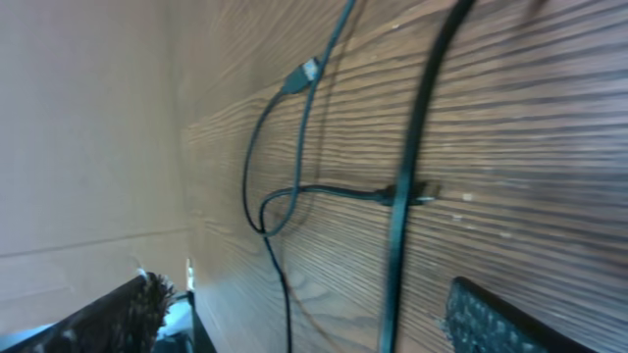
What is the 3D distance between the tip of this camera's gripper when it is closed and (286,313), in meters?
0.225

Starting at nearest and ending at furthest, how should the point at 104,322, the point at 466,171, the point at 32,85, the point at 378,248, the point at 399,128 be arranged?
the point at 104,322 < the point at 466,171 < the point at 399,128 < the point at 378,248 < the point at 32,85

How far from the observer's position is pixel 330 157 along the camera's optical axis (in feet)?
0.699

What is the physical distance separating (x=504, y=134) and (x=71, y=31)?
79.9 centimetres

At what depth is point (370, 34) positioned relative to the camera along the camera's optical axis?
17.1 cm

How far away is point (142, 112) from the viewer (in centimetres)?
69.8

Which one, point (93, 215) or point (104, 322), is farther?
point (93, 215)

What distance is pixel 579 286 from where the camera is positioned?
101 millimetres

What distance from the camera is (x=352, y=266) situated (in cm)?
20.2

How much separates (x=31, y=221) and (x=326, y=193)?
0.675 metres

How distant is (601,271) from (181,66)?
0.684m

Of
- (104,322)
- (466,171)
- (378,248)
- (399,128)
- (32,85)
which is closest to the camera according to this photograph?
(104,322)

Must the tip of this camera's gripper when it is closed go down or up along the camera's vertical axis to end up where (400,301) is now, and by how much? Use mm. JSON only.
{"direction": "down", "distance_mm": 32}

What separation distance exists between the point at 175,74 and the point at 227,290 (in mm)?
492

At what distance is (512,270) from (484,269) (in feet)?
0.037

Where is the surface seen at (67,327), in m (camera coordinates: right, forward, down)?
(-0.048, 0.062, 0.030)

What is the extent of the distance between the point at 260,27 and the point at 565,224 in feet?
0.895

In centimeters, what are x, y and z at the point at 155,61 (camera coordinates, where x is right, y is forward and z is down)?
(-34.9, 70.8, -25.4)

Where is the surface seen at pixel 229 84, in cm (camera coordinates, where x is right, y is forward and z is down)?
(-9.9, 38.3, -10.8)

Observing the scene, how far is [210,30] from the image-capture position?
1.429ft

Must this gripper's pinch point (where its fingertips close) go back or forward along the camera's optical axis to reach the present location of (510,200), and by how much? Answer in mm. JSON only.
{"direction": "forward", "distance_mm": 21}

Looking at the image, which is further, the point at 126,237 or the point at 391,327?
the point at 126,237

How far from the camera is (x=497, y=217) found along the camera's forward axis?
121 mm

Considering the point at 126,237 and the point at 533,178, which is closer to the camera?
the point at 533,178

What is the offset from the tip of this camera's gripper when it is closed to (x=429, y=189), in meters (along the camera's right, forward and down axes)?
(0.054, 0.052, -0.028)

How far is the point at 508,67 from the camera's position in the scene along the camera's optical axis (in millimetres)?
113

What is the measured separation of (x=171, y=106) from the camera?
0.726 metres
